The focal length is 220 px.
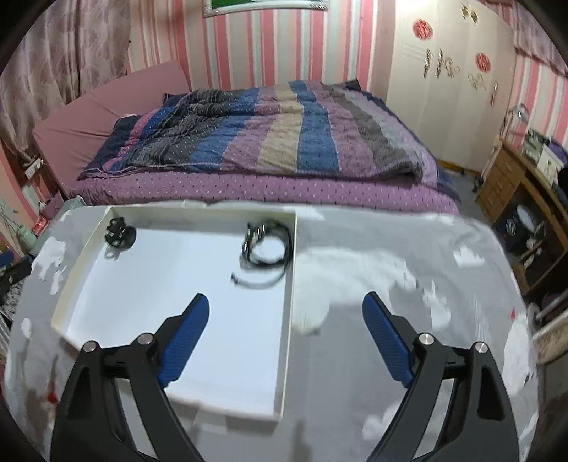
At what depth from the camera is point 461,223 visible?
323 millimetres

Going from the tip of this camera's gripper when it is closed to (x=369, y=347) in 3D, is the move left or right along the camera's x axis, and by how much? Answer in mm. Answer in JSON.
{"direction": "right", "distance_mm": 92}

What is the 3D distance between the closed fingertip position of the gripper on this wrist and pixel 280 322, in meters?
0.114

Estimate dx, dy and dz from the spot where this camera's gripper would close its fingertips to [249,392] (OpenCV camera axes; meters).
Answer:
(-0.036, 0.122, 0.045)

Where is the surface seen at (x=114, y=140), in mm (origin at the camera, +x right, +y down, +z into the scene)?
(-1174, -642, 1070)

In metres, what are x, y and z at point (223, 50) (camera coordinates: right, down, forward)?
(-0.710, -2.116, 1.797)

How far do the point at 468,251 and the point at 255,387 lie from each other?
0.383 m

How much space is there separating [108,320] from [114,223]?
0.517 ft

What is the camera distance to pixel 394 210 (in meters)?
0.787

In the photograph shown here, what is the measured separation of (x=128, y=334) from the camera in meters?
0.201

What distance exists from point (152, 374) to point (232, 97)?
5.408 ft

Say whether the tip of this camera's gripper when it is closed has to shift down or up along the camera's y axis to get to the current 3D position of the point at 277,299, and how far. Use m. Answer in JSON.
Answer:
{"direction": "down", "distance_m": 0.039}

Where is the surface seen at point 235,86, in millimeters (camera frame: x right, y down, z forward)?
(-592, -1787, 2165)

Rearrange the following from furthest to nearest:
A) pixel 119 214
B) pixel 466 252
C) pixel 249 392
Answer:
pixel 119 214
pixel 466 252
pixel 249 392

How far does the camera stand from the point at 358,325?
22.1 centimetres

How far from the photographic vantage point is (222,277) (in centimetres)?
26.3

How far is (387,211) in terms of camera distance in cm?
79.2

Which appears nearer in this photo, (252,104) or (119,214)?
(119,214)

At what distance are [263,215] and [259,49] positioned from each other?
2541mm

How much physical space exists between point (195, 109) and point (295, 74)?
1402 mm

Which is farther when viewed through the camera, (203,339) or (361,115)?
(361,115)

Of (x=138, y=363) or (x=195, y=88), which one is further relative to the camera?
(x=195, y=88)

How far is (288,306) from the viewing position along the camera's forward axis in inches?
9.39

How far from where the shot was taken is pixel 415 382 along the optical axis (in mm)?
47

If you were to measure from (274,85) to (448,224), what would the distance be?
94.05 inches

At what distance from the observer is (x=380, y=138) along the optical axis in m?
1.007

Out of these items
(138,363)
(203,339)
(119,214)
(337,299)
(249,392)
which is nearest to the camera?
(138,363)
